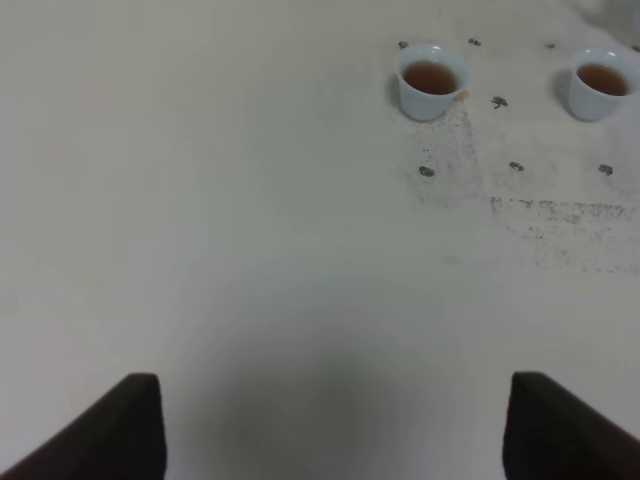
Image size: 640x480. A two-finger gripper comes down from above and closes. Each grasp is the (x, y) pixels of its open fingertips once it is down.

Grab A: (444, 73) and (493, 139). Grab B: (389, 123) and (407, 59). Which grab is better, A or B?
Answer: B

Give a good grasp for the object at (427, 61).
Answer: [[377, 84], [474, 108]]

